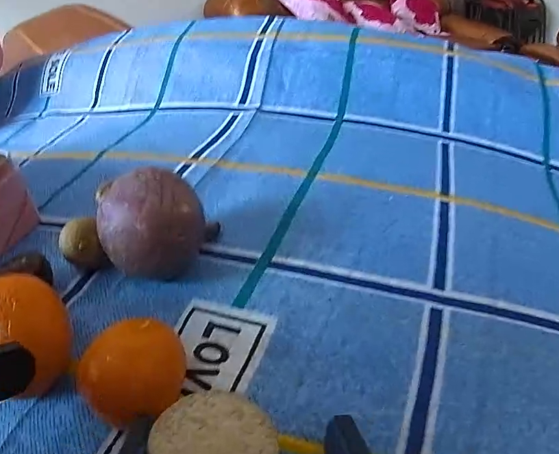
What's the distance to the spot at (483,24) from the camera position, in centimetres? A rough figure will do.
283 cm or so.
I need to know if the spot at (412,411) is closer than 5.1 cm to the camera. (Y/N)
N
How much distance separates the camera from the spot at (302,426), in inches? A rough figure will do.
It's 5 in away.
